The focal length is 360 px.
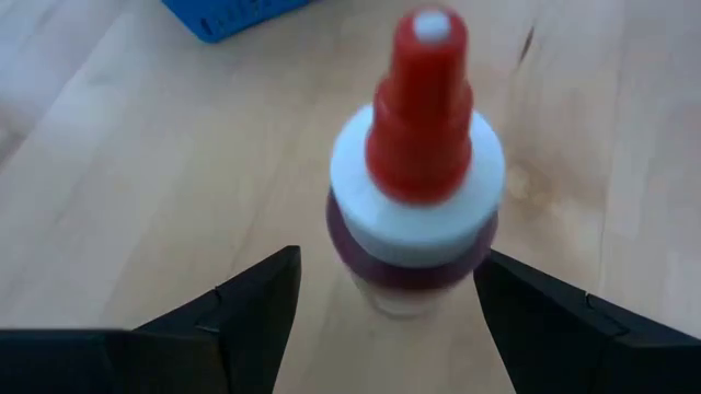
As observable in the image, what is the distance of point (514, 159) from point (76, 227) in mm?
208

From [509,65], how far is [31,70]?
0.275 metres

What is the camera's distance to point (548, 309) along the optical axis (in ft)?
0.235

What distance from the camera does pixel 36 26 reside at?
0.225 m

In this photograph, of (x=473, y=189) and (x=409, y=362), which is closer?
(x=473, y=189)

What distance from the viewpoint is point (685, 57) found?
0.553 ft

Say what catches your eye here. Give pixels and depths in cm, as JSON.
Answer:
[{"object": "red-capped bottle", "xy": [416, 176], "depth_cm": 5.2}]

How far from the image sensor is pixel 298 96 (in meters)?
0.183

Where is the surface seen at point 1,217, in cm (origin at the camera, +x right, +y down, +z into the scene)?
(-17.5, 0.8, 17.5)

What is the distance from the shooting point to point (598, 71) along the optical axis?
17.1cm

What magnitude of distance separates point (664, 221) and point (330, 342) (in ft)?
0.469

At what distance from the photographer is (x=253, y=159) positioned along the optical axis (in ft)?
0.565

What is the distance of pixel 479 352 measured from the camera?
131mm

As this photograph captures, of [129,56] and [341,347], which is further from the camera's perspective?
[129,56]

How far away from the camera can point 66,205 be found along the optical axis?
0.173 m

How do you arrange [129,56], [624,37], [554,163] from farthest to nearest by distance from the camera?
[129,56]
[624,37]
[554,163]

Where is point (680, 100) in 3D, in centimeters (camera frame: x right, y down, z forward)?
(15.0, -4.6, 16.1)

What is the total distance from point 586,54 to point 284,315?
189 millimetres
